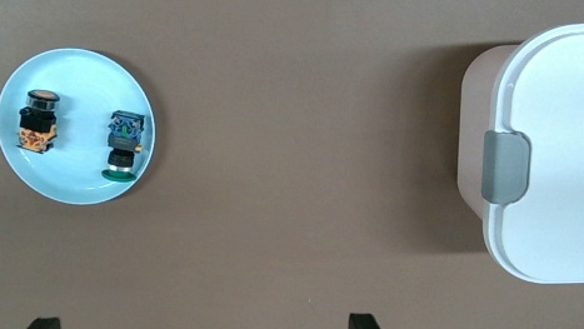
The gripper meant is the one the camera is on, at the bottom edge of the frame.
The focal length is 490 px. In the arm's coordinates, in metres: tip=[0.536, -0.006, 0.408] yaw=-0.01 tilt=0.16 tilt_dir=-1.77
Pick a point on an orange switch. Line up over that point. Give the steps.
Orange switch: pixel (38, 123)
Spot straight below the gripper: (240, 108)
Offset right in the picture ≈ -0.229 m
Offset up in the picture ≈ -0.007 m
Picture right, in the arm's axes = (cos(yaw), sin(yaw)) = (cos(-0.01), sin(-0.01)) = (1.000, -0.010)
Picture up, in the arm's axes = (-sin(yaw), cos(yaw)) = (0.010, 1.000)
Move = offset right × picture right + offset up × picture up = -0.229 × (1.000, -0.010) + (-0.007) × (0.010, 1.000) = (-0.229, -0.005) m
New position = tip + move = (0.536, -0.006) + (-0.229, -0.005) = (0.307, -0.011) m
Length of the move = √((-0.229)² + (-0.005)²) = 0.229 m
Lined up to begin with (within 0.02 m)? 0.229 ≥ 0.02, so no
